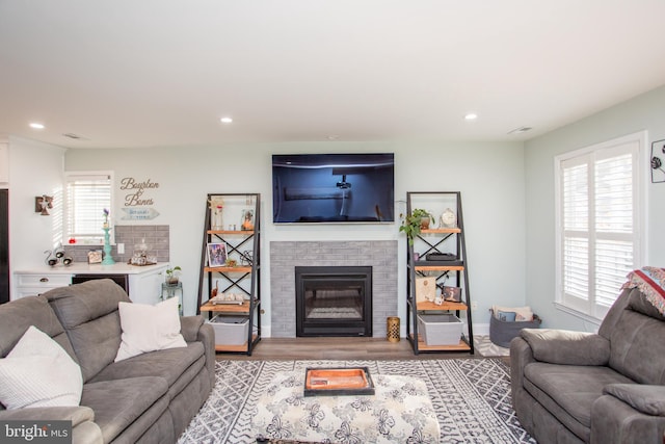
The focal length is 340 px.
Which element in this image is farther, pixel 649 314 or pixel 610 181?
pixel 610 181

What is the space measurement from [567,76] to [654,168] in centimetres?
106

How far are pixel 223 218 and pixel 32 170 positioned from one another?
228 cm

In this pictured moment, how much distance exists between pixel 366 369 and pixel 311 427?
0.65 m

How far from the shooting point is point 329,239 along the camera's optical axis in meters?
4.34

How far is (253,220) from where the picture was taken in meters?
4.25

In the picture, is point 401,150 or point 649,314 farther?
point 401,150

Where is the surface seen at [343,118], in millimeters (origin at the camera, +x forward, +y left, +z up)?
(3209, -103, 982)

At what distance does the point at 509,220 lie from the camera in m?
4.36

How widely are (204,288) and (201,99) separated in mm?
2607

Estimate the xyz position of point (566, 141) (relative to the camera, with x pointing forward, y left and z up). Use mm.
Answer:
(3535, -2438, 833)

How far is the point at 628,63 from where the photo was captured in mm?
2123

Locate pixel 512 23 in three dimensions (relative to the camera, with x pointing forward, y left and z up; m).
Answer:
(1.67, -0.88, 0.97)

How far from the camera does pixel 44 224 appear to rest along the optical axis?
4230 millimetres

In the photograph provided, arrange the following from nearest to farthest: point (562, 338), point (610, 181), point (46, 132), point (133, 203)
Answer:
point (562, 338) < point (610, 181) < point (46, 132) < point (133, 203)

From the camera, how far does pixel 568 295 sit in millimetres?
3543

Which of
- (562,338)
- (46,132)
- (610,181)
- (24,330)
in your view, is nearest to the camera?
(24,330)

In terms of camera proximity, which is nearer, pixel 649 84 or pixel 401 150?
pixel 649 84

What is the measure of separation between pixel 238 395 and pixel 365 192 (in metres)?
2.55

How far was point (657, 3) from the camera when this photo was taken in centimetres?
153

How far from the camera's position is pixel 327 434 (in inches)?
75.4

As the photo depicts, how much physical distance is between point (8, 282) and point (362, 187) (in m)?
4.17

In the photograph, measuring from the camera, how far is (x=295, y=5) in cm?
152
